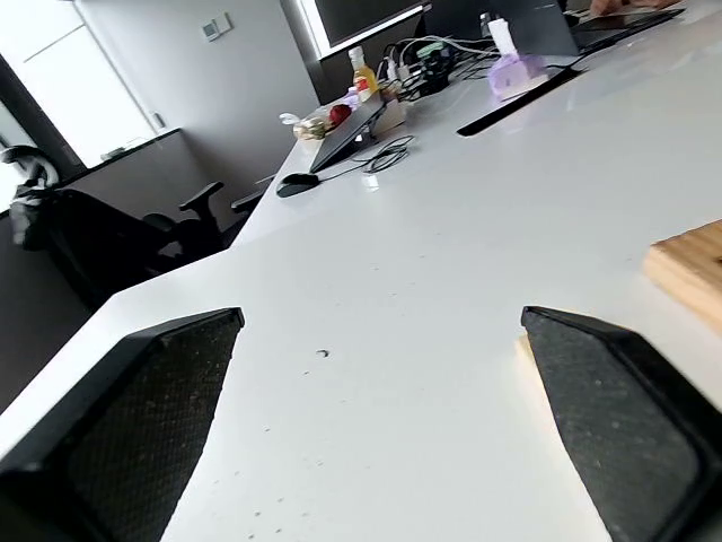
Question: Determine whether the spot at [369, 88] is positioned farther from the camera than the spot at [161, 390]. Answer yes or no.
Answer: Yes

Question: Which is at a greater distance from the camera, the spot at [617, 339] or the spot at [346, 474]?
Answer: The spot at [346, 474], I'd say.

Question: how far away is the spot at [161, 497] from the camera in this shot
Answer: It's roughly 6.3 centimeters from the lens.

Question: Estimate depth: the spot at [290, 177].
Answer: The camera is 79.4 centimeters from the spot at [290, 177].

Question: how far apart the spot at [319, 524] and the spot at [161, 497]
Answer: I get 16.8 centimeters.

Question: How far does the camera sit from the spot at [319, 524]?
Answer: It's 20.1 centimeters away.

